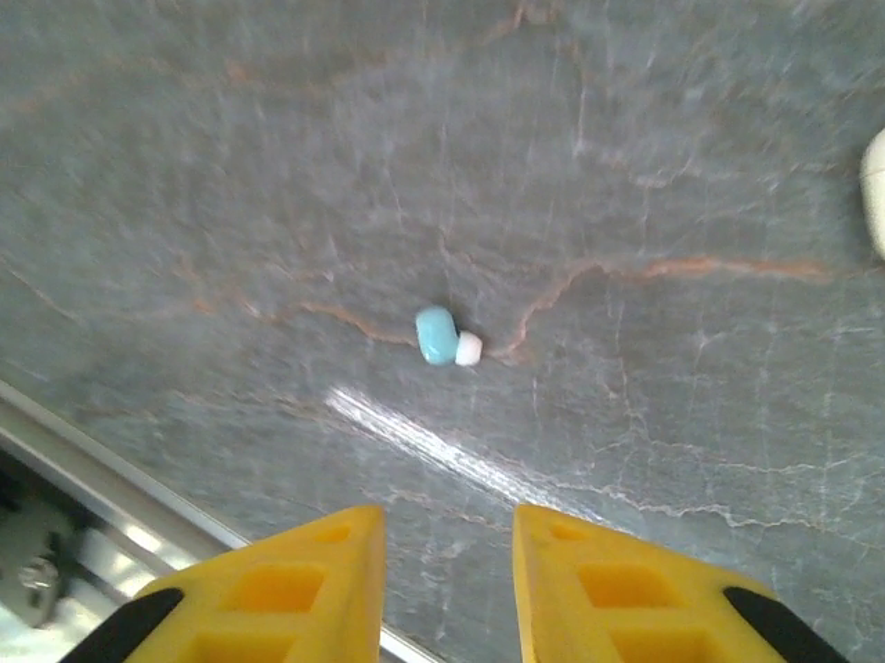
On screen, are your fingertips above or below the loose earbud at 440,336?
below

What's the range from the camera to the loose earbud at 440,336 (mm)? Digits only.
197

